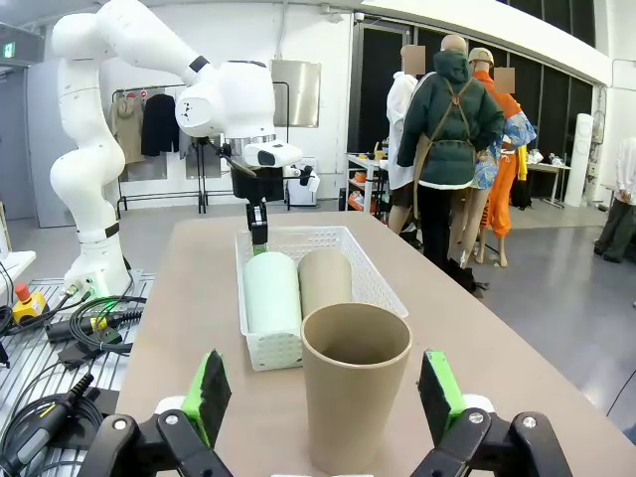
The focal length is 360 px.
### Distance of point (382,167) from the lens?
2.88 meters.

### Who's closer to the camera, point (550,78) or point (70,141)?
Point (70,141).

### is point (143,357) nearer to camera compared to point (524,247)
Yep.

